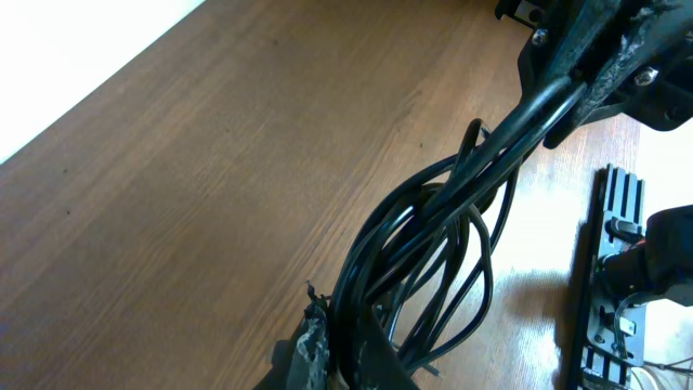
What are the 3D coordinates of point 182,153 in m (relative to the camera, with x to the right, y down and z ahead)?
(-0.228, -0.059, 0.485)

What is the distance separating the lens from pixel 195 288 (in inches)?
16.04

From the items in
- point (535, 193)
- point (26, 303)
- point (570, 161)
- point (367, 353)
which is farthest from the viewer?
point (570, 161)

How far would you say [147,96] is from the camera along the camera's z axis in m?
0.520

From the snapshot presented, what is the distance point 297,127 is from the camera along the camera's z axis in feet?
1.741

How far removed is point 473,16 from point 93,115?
0.706 meters

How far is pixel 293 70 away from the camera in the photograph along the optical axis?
0.582 metres

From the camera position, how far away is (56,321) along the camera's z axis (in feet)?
1.225

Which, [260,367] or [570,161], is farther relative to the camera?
[570,161]

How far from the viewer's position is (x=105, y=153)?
0.470 m

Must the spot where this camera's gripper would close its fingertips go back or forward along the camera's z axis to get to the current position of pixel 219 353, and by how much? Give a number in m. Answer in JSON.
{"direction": "forward", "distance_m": 0.285}

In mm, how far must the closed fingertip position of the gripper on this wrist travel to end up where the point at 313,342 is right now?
27

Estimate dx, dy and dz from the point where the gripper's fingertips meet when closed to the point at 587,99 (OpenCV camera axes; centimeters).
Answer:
(7.8, -6.4, 1.6)

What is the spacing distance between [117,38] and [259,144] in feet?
0.856

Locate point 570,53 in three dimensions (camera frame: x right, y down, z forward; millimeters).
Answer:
(69, -44, 107)

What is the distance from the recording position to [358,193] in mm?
493

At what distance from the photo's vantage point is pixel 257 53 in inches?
23.16

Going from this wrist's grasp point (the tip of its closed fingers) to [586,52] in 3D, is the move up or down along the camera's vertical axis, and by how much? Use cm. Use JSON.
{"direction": "up", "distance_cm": 7.7}

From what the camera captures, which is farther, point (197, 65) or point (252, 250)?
point (197, 65)

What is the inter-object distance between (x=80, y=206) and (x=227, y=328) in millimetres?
243

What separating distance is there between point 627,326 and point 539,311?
99 millimetres

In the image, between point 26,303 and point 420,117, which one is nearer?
point 26,303

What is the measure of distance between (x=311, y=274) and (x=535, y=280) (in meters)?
0.301

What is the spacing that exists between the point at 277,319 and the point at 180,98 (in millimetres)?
358

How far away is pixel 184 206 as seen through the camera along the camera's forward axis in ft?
1.479

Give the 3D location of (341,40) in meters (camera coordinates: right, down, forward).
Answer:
(-0.010, -0.279, 0.630)

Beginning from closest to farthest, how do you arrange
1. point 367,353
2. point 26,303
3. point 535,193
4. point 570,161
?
point 367,353, point 26,303, point 535,193, point 570,161
